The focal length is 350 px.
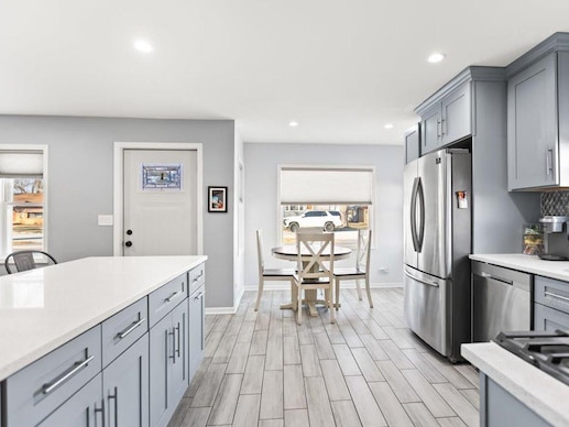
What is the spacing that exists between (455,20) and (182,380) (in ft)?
9.25

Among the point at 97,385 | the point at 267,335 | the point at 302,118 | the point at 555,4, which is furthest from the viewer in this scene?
the point at 302,118

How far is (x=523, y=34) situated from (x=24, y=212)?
5580mm

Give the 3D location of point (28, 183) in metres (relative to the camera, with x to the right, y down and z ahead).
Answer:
(-3.22, -0.39, 4.70)

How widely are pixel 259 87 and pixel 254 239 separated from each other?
9.75ft

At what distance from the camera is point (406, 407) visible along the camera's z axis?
221 centimetres

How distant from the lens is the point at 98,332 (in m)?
1.28

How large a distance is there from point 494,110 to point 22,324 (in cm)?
325

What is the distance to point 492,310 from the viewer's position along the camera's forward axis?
251 centimetres

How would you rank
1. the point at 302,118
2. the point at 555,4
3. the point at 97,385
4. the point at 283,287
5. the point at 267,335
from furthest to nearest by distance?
the point at 283,287
the point at 302,118
the point at 267,335
the point at 555,4
the point at 97,385

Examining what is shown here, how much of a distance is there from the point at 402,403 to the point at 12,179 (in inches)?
201

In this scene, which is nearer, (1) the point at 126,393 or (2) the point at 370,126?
(1) the point at 126,393

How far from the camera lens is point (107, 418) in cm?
130

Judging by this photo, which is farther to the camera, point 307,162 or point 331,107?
point 307,162

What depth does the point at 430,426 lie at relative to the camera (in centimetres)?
200

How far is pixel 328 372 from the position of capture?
9.00ft

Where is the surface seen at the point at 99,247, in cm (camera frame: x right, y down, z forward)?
(-229, 41, 460)

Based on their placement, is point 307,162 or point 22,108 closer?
point 22,108

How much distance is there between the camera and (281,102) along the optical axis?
12.5ft

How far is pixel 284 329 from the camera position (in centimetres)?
380

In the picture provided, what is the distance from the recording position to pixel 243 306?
4832 mm

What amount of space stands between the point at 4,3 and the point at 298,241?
9.80ft

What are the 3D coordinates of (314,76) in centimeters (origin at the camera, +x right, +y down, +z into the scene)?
(27, -121, 307)
